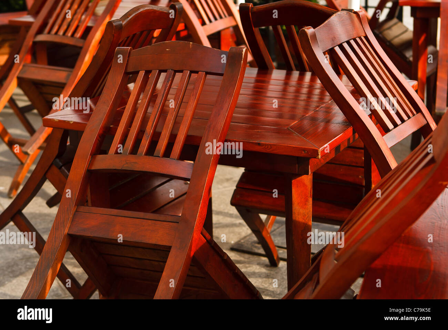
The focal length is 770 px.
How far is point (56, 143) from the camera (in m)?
2.785
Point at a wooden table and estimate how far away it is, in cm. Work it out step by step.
Location: (268, 137)
Edge pixels: (53, 113), (328, 159)
Size in the image = sqrt((328 - 53)**2 + (159 - 113)**2) = 279 px
Actual size ~ 87.4 cm
Depth = focal length * actual size / size in the image = 770 * 87.4 / 279 = 241.2 cm
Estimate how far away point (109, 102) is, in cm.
239.3
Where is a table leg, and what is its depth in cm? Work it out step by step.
Location: (298, 225)
Edge pixels: (291, 287), (299, 175)
Size in the image = sqrt((299 - 291)**2 + (287 - 175)**2) = 112 px
Actual size ~ 34.6 cm
Depth = focal length * actual size / size in the image = 770 * 34.6 / 112 = 237.9 cm
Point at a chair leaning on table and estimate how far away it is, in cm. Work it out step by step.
Location: (158, 161)
Edge pixels: (124, 296), (183, 41)
Size in the image = sqrt((183 - 124)**2 + (296 - 41)**2) = 262 px
Actual size ~ 77.6 cm
Depth = focal length * actual size / size in the image = 770 * 77.6 / 262 = 228.1 cm
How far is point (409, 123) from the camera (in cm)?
259.1
